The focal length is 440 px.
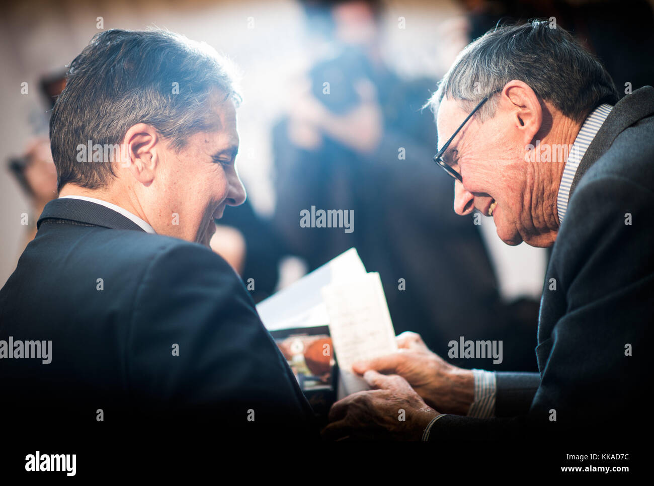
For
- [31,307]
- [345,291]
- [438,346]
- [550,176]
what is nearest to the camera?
[31,307]

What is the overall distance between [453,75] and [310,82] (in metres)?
1.86

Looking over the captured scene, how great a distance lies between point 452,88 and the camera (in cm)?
134

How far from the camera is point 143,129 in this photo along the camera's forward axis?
1074 mm

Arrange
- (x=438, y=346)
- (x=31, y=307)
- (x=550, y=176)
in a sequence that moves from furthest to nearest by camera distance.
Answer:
1. (x=438, y=346)
2. (x=550, y=176)
3. (x=31, y=307)

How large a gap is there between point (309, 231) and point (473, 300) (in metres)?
1.19

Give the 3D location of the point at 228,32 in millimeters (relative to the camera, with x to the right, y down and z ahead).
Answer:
(-687, -1464, 3049)

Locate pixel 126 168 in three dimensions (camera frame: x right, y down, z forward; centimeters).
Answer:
(-49, -18, 107)

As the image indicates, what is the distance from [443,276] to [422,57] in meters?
1.55

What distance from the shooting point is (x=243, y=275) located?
9.27 ft

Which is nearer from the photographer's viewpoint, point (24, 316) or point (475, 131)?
point (24, 316)

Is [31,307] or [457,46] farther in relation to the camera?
[457,46]

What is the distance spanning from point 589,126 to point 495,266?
199cm

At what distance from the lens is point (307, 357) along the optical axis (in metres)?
1.43

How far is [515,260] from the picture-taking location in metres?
3.12

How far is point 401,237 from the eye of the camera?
294 cm

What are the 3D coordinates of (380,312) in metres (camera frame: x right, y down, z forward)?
(0.17, 0.23, 1.42)

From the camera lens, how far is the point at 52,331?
842 millimetres

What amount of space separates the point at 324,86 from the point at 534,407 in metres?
2.51

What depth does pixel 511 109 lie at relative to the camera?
3.99ft

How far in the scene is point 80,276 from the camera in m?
0.86

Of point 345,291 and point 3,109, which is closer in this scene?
point 345,291

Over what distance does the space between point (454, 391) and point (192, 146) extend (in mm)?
1182
